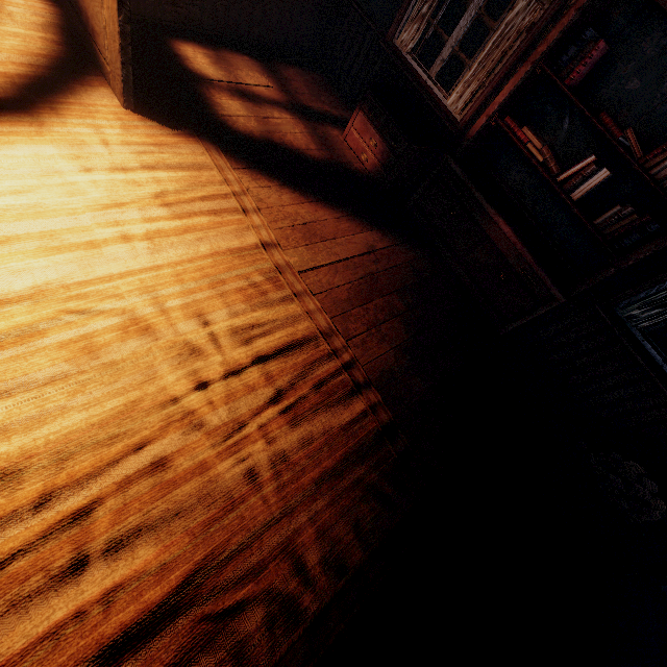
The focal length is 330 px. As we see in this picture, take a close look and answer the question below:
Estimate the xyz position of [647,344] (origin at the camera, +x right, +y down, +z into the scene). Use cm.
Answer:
(310, 11, 329)

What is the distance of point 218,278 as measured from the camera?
2520 mm

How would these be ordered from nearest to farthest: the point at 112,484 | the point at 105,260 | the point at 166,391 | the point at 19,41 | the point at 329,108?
1. the point at 112,484
2. the point at 166,391
3. the point at 105,260
4. the point at 19,41
5. the point at 329,108

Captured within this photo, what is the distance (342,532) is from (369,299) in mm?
1941

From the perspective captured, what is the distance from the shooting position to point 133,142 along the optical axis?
9.00 ft

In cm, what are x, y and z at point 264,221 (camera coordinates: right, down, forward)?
(-63, -101, 302)

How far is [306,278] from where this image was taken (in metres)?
2.97

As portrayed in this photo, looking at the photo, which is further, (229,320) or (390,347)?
(390,347)

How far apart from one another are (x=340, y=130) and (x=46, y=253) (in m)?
3.67

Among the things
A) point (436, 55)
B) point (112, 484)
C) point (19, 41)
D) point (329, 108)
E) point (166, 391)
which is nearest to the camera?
point (112, 484)

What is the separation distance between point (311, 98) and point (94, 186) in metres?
3.20

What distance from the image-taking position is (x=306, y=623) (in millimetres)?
1808

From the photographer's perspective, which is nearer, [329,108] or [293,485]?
[293,485]

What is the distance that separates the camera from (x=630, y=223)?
293 cm

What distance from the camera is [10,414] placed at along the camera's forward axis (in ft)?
5.42

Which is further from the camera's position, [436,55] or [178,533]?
[436,55]

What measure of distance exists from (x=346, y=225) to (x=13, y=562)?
3.36 m

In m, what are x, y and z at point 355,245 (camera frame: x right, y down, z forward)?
(0.23, -0.91, 3.45)

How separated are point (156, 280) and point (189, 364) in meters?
0.65

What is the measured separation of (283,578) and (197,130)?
3.66 metres

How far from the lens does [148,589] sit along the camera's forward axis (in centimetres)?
159

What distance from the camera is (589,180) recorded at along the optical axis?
3031mm

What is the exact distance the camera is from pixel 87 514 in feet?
5.29
